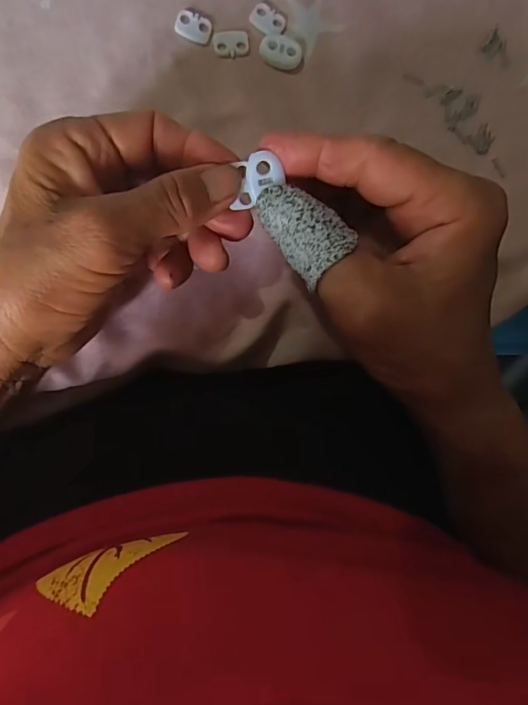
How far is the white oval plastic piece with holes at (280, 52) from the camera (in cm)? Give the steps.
Edges: (259, 52), (302, 52)
True size ≈ 2.3 cm
Size in the image = 302 - 259 = 43 px
Focal length ≈ 480 px
Distance = focal length · true size / size in the image = 480 · 2.3 / 43 = 25.7 cm
